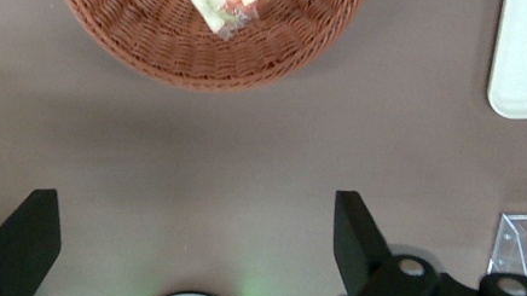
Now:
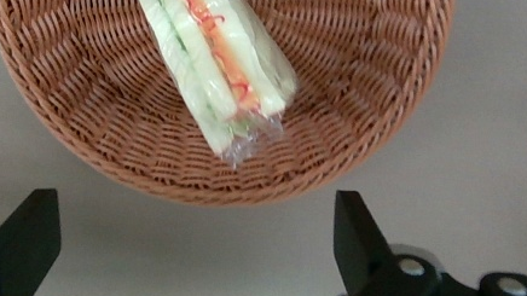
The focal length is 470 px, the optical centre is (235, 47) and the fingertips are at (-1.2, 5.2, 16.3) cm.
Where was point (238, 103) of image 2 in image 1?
out of view
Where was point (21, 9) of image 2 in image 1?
out of view
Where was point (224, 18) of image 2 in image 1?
out of view
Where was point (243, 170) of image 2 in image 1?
[239, 63]
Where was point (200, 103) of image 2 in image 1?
[201, 0]
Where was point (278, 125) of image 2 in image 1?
[254, 11]
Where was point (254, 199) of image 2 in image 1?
[248, 84]
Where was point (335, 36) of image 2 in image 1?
out of view
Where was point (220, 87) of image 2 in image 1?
out of view
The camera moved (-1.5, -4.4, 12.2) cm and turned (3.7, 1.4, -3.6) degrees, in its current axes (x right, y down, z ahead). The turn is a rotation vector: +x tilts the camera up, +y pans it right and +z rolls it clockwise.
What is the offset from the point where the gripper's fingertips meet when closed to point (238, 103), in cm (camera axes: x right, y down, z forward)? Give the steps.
Match in image 1: out of view, so can't triangulate
Estimated depth ≈ 24.0 cm
Right of the camera = (x - centre x) · depth / focal length = (238 - 235) · 24.0 / 470 = 0.2 cm
Down from the camera = (y - centre y) · depth / focal length = (103 - 47) · 24.0 / 470 = 2.9 cm
From the fingertips = (right, down, depth) - fingertips = (0.2, 2.9, 24.0) - (-1.2, 5.2, 16.3) = (1.4, -2.3, 7.7) cm
Between the fingers? no
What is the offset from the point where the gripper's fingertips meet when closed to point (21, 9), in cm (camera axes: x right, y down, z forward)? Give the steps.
Match in image 1: out of view, so can't triangulate
Estimated depth ≈ 31.1 cm
Right of the camera ≈ -14.3 cm
Down from the camera ≈ -2.6 cm
From the fingertips = (right, down, depth) - fingertips = (-14.3, -2.6, 31.1) - (-1.2, 5.2, 16.3) = (-13.1, -7.8, 14.8) cm
Between the fingers? no
